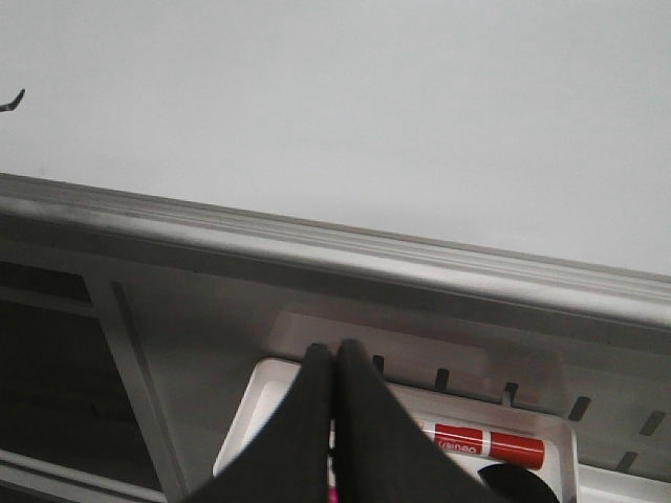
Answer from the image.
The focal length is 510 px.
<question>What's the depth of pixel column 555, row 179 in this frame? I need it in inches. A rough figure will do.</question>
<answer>9in</answer>
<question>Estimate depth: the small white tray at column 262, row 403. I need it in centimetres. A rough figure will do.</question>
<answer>33cm</answer>
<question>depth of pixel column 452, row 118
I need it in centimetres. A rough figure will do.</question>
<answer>24cm</answer>
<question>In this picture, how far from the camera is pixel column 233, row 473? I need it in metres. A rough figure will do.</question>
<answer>0.07m</answer>
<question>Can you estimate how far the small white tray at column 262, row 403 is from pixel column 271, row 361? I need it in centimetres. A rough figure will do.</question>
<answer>3cm</answer>
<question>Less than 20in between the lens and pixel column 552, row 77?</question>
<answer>yep</answer>
